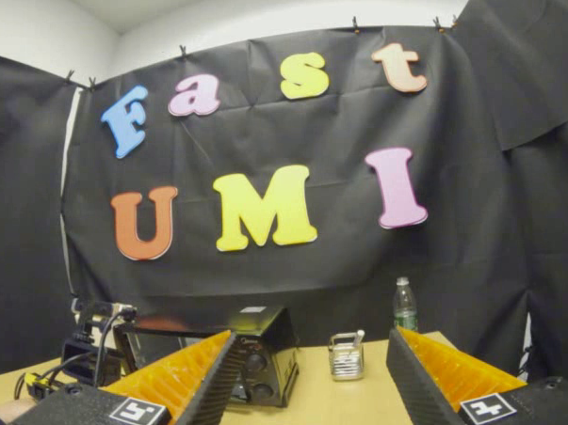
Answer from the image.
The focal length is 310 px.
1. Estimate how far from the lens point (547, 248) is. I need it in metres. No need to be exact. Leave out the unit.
0.66
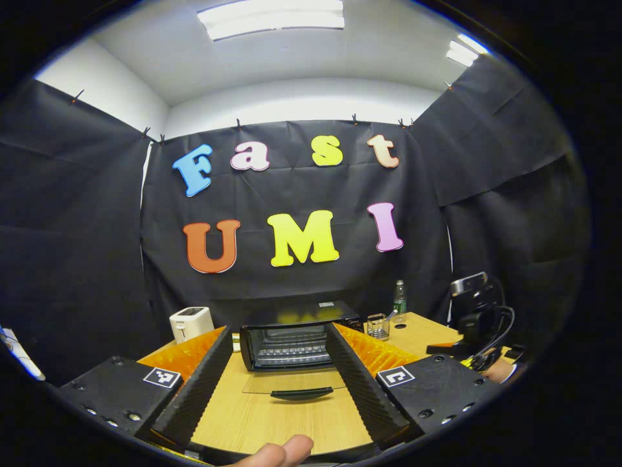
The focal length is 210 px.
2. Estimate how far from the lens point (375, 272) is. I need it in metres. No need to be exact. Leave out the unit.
0.97
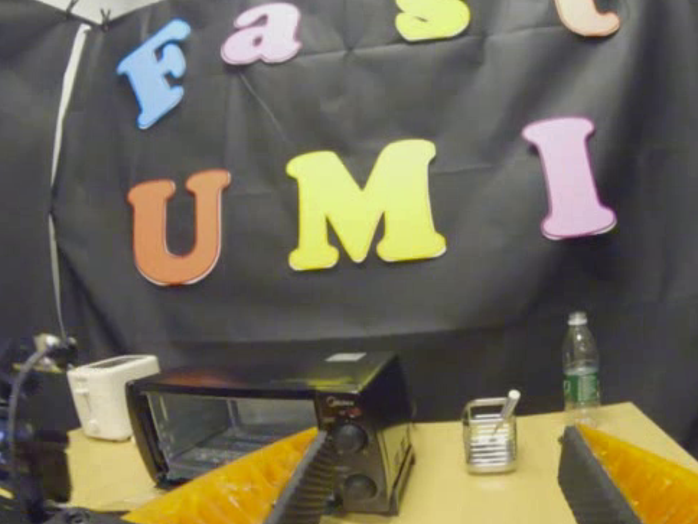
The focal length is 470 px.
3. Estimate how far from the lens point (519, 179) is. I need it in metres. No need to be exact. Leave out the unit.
0.92
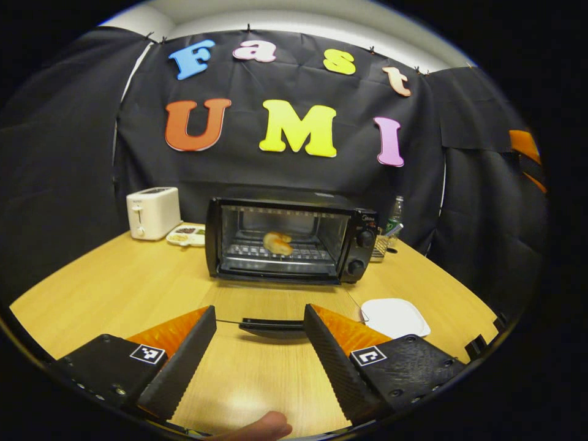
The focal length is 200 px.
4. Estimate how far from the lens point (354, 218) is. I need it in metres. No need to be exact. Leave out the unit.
0.34
